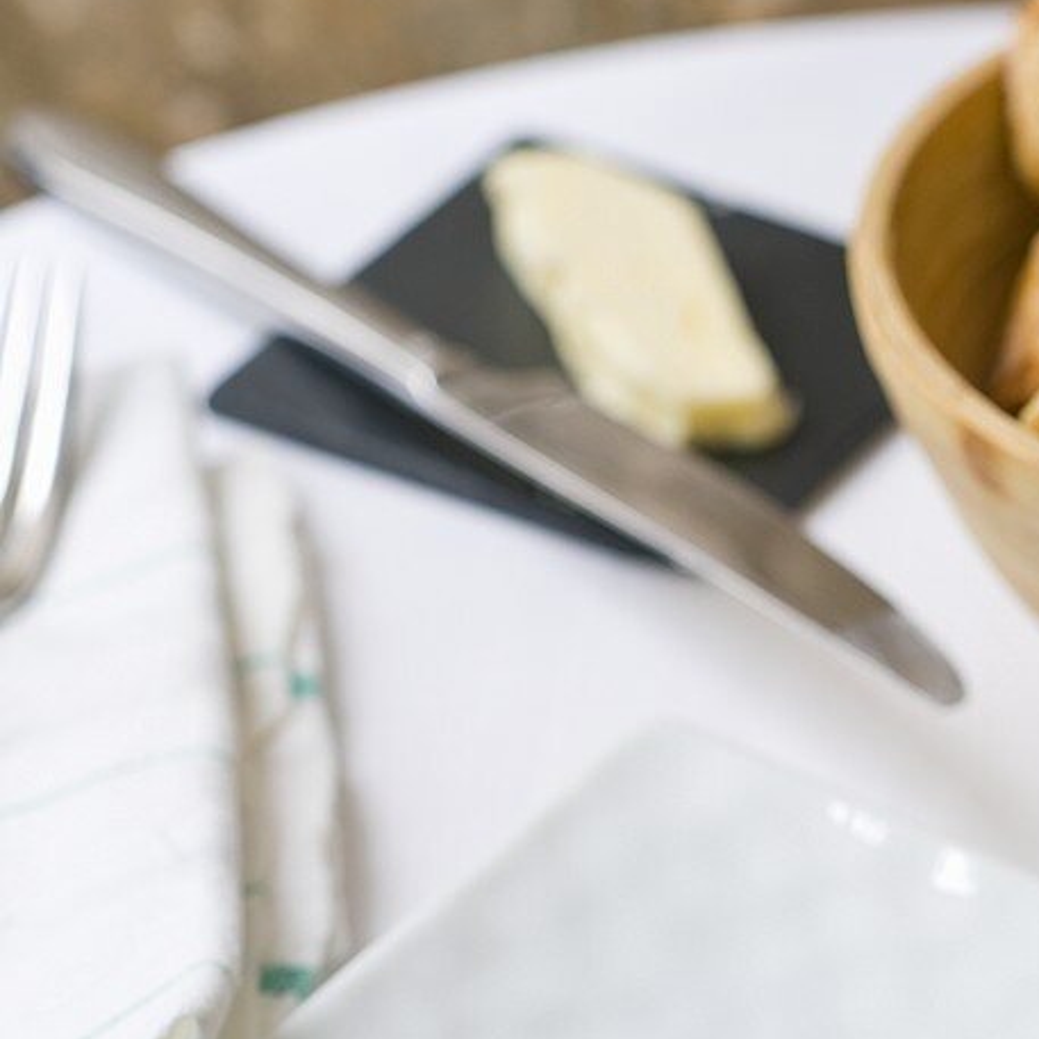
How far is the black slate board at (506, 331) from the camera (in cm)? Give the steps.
Edges: (212, 395), (890, 429)
Physical span across the view ≈ 11.9 cm
Apparent span = √((890 − 212)² + (429 − 395)²) = 679 px
Focal length ≈ 5350 px
Depth = focal length × physical span ÷ apparent span = 5350 × 11.9 ÷ 679 = 93.8 cm
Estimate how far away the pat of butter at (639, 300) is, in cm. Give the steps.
Edges: (550, 147), (717, 452)
Physical span across the view ≈ 6.1 cm
Apparent span = √((717 − 550)² + (452 − 147)²) = 348 px
Depth = focal length × physical span ÷ apparent span = 5350 × 6.1 ÷ 348 = 93.8 cm
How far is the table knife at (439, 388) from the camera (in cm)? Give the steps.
Edges: (12, 123), (950, 665)
Physical span across the view ≈ 17.7 cm
Apparent span = √((950 − 12)² + (665 − 123)²) = 1083 px
Depth = focal length × physical span ÷ apparent span = 5350 × 17.7 ÷ 1083 = 87.4 cm
